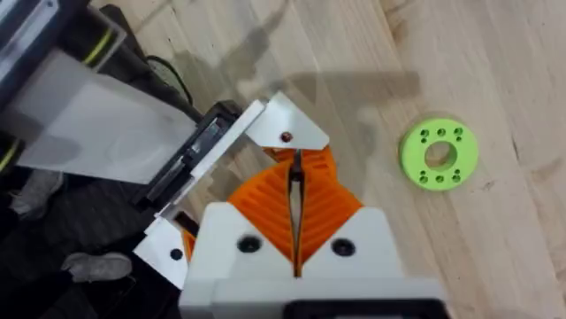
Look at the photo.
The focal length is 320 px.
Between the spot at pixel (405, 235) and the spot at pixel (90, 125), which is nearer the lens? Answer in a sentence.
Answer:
The spot at pixel (90, 125) is nearer.
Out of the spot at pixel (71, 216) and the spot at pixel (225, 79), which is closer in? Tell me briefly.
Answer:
Should be the spot at pixel (225, 79).
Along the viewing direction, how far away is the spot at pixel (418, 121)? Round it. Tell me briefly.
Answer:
Around 40 cm.
